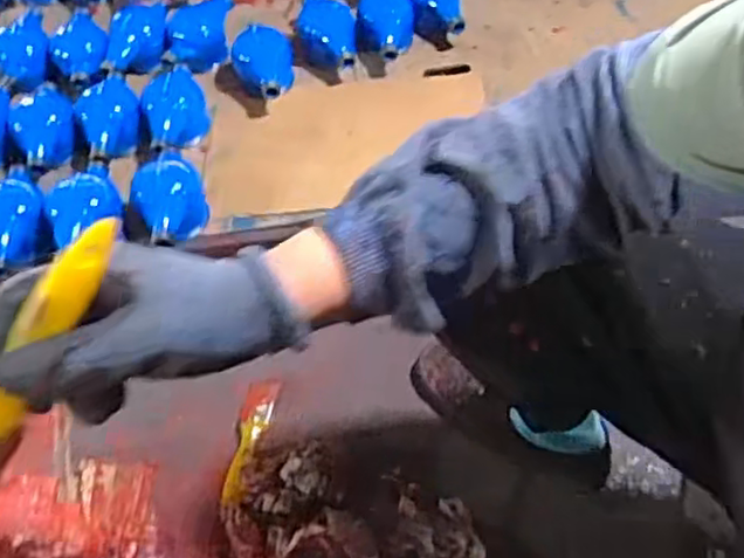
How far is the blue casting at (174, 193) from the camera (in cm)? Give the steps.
Edges: (169, 152), (169, 244)
Real size ~ 11.8 cm
Apparent size = 244 - 152 = 92 px
Focal length ~ 770 px
Depth = focal length * real size / apparent size = 770 * 11.8 / 92 = 98.8 cm
